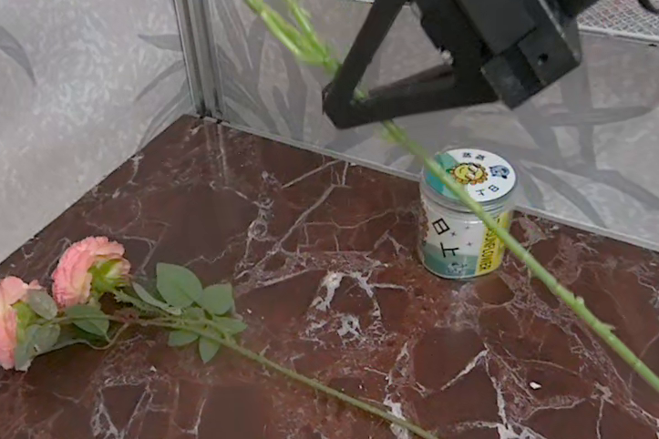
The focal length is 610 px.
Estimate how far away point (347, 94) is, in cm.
28.1
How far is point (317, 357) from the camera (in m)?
0.535
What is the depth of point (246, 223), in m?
0.671
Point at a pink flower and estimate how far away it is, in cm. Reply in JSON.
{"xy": [90, 261], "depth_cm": 56.6}
